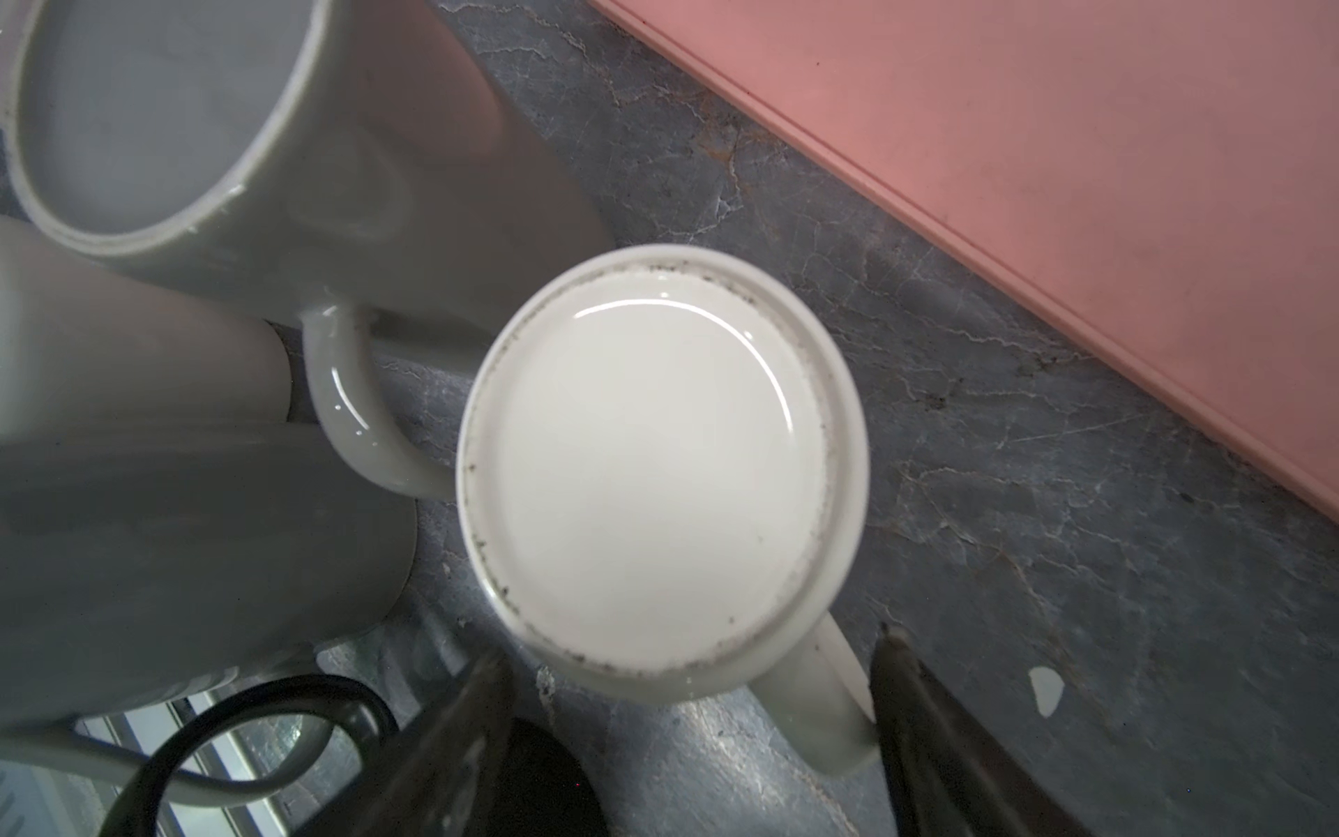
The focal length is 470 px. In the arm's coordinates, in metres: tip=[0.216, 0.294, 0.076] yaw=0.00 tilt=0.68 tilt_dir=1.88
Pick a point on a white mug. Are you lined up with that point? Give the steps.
White mug: at (651, 463)
Where the gripper would land if lowered straight down: (682, 672)
Gap right in the image ≈ -0.002 m
Gap up in the image ≈ 0.038 m
Image right, in the arm's axes = (cos(yaw), sin(yaw)) = (cos(0.00), sin(0.00)) = (1.000, 0.000)
Image up, in the arm's axes = (-sin(yaw), cos(yaw)) = (0.000, 1.000)
Move = gap right × image right + gap up × image up = -0.002 × (1.000, 0.000) + 0.038 × (0.000, 1.000) = (-0.002, 0.038) m
Goal = tip + move = (0.216, 0.294) + (-0.002, 0.038) = (0.214, 0.332) m
Distance to move = √((-0.002)² + 0.038²) = 0.038 m
Lined up (within 0.02 m)? 0.038 ≥ 0.02, so no
